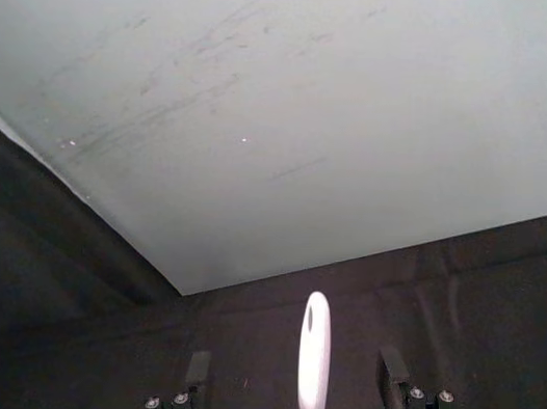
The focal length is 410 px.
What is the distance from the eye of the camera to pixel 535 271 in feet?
0.997

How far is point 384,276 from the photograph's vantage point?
37.4 cm

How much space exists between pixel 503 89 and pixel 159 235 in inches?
27.93

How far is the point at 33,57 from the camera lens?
676mm

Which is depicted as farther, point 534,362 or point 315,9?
point 315,9

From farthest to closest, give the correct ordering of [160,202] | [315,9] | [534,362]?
[160,202], [315,9], [534,362]

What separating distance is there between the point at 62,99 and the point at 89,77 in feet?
0.270

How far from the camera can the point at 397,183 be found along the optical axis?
0.701m

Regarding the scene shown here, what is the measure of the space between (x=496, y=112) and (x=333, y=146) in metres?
0.241

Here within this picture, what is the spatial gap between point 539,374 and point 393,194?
0.481 meters

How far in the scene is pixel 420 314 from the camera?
329mm

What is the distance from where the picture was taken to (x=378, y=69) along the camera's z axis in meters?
0.582

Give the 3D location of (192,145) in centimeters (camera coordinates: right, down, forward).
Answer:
(-14.4, -10.5, 73.4)

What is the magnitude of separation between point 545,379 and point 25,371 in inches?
26.17

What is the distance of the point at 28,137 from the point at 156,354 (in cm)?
57.8

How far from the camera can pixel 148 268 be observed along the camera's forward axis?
37.88 inches

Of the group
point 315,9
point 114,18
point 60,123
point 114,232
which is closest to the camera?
point 315,9

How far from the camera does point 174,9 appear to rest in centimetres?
58.1

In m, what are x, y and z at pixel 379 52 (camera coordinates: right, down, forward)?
(0.145, -0.209, 0.566)

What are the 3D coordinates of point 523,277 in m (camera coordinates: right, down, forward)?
(0.186, 0.055, 0.305)

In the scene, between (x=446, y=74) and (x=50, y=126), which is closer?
(x=446, y=74)

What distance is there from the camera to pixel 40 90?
2.360ft
